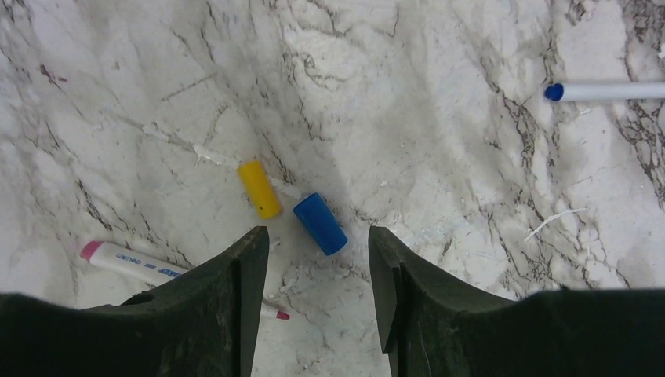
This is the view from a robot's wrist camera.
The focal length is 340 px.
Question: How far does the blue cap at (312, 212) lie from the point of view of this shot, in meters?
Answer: The blue cap at (312, 212) sits about 0.176 m away.

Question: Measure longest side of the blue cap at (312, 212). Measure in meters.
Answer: It measures roughly 0.032 m.

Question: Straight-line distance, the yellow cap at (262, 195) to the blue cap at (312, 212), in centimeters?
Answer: Just about 2.8 cm.

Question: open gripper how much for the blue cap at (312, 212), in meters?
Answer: Best guess: 0.016 m.

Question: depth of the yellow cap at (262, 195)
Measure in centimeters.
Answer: About 17.7 cm.

